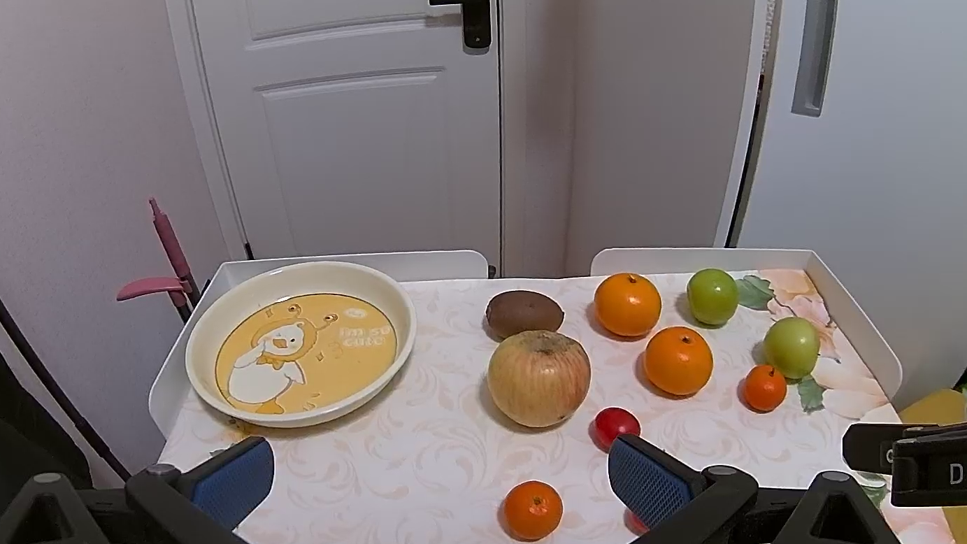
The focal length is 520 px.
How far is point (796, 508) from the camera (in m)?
0.072
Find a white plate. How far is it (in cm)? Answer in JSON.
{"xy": [326, 277], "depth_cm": 49.3}
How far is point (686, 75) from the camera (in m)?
0.567
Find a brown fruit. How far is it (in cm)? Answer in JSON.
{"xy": [512, 312], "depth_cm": 43.3}
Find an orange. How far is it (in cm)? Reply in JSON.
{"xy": [628, 302], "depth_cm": 42.2}
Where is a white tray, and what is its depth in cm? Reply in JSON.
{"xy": [384, 495], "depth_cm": 33.6}
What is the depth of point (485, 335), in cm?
45.5
